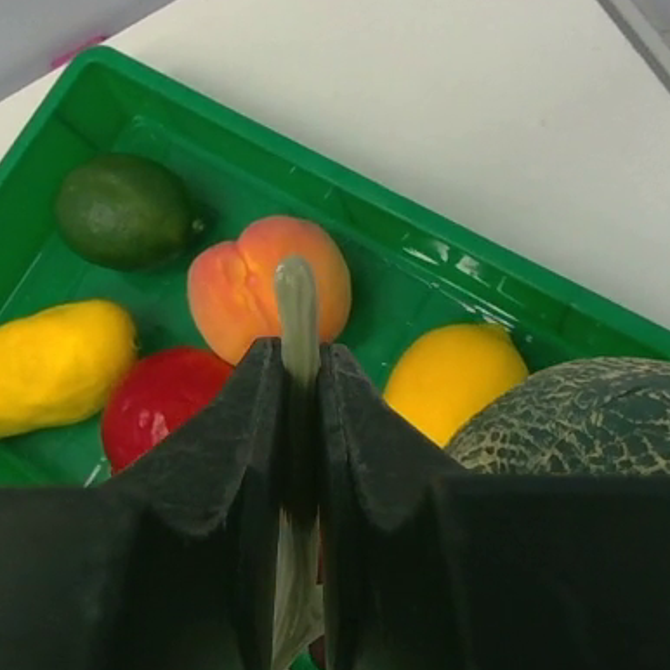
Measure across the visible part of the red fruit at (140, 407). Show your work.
Physical span ≈ 6.7 cm
Edge pixels: (101, 438), (211, 353)
Span in the image = √((211 - 101)² + (438 - 353)²) = 139 px
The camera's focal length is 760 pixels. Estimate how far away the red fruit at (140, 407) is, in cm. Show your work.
Distance = focal length × physical span / span in the image = 760 × 6.7 / 139 = 36.6 cm
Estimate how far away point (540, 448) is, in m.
0.199
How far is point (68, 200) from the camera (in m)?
0.410
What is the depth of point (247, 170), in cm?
44.9
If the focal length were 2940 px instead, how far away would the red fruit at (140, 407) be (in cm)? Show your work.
Distance = focal length × physical span / span in the image = 2940 × 6.7 / 139 = 141.7 cm
